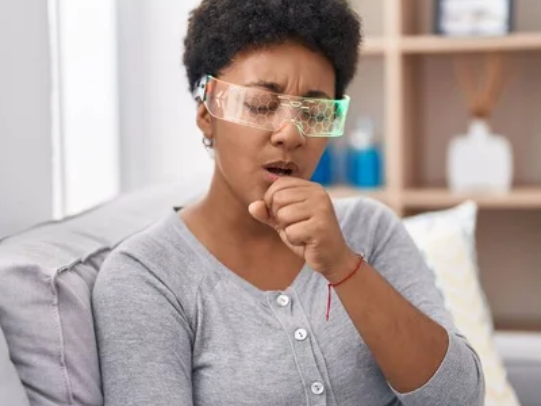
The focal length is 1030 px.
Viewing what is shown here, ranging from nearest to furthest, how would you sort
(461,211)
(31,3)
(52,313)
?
(52,313), (31,3), (461,211)

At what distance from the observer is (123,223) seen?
5.91 ft

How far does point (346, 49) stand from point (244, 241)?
1.12 feet

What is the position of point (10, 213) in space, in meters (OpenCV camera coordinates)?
(-0.47, 0.02, 1.86)

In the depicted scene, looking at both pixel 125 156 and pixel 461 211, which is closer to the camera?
pixel 461 211

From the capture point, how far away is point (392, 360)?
1469mm

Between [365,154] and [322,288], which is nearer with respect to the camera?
[322,288]

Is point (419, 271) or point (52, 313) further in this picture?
point (419, 271)

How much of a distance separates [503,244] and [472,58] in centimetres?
65

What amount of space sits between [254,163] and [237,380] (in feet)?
1.04

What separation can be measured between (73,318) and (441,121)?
94.5 inches

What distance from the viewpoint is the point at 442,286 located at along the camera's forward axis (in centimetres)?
210

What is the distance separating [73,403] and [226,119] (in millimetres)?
464

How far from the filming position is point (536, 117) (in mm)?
3495

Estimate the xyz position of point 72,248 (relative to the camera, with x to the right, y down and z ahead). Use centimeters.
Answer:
(-30, 7, 157)

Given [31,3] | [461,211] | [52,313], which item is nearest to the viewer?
[52,313]

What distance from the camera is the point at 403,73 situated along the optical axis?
129 inches

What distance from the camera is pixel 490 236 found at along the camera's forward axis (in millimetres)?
3602

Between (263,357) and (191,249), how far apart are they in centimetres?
21

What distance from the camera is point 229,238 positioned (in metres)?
1.61

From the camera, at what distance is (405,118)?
130 inches

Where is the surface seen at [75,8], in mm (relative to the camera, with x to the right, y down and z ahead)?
(-506, -503, 2653)

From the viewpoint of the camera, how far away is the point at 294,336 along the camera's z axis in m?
1.52
